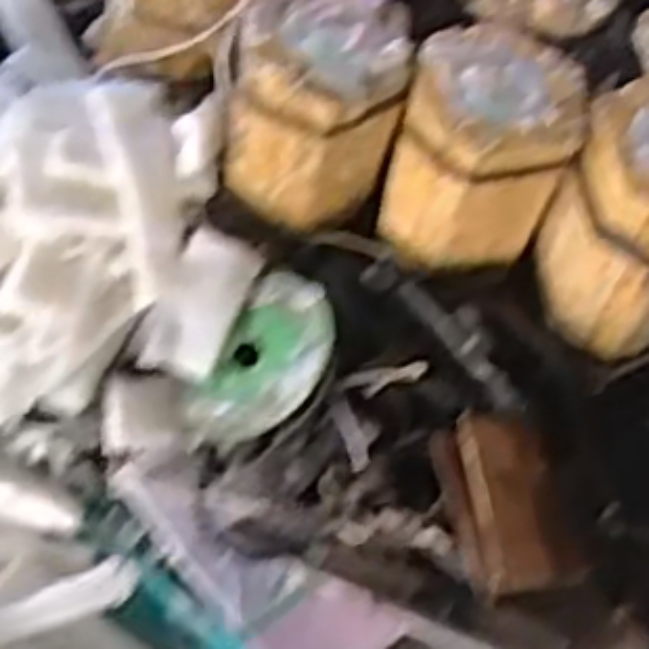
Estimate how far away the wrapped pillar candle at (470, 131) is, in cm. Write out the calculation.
Opposite edges: (514, 28), (448, 270)
True span ≈ 13.7 cm
Span in the image = √((514 - 448)² + (270 - 28)²) = 251 px
Focal length ≈ 1300 px
Distance from the camera = focal length × true span / span in the image = 1300 × 13.7 / 251 = 71.0 cm
